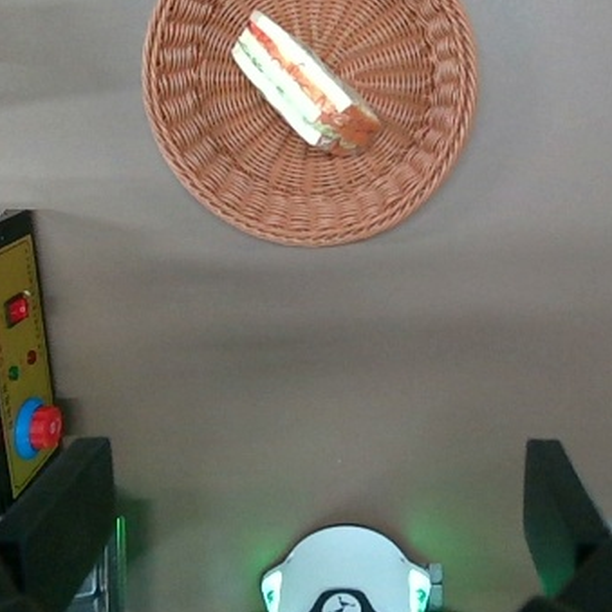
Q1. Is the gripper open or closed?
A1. The gripper is open, with its two dark fingers spread wide apart.

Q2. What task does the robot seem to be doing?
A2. It seems to be picking up or placing a toy-like sandwich in a wicker basket.

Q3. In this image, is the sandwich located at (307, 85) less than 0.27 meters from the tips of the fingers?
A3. no

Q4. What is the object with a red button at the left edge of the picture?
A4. A yellow and black control box

